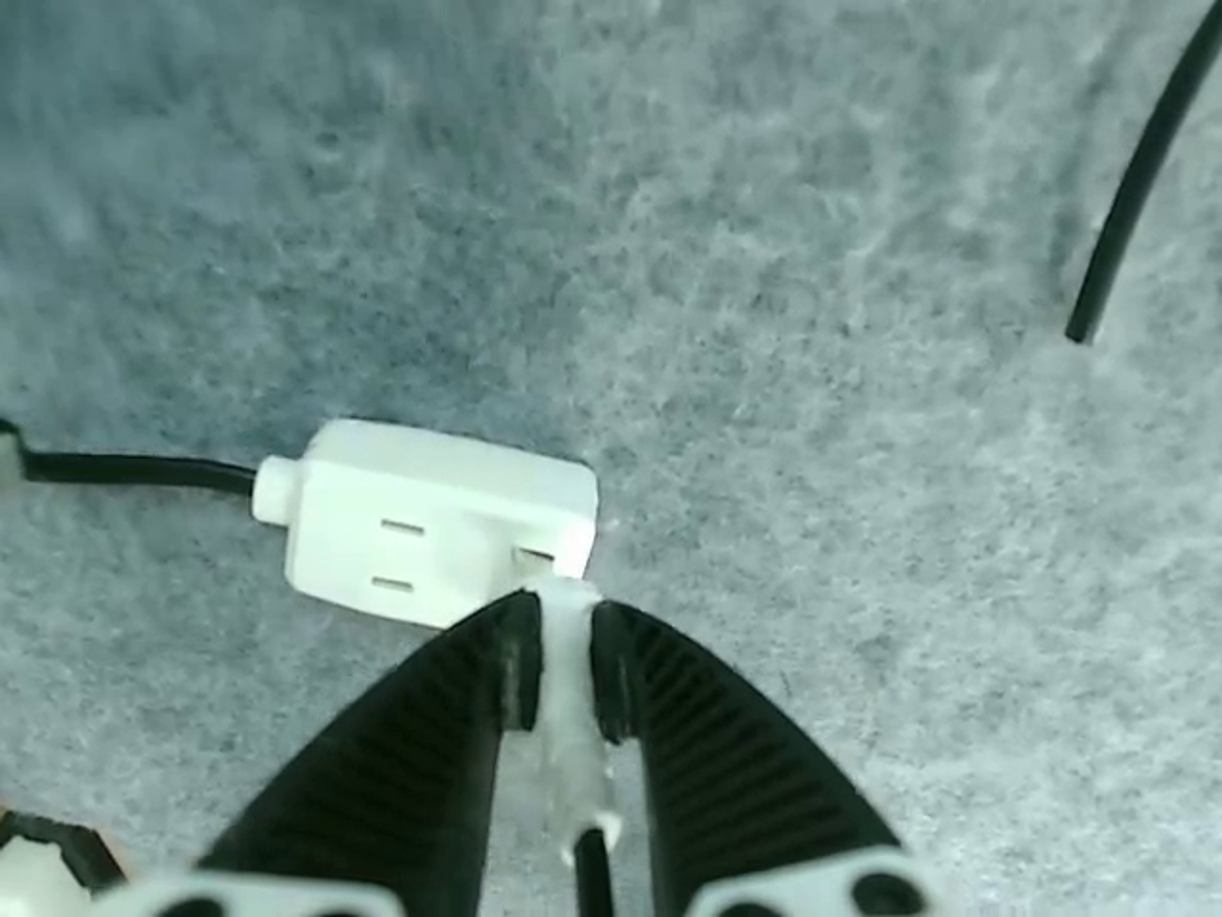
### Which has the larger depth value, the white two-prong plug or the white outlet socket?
The white outlet socket.

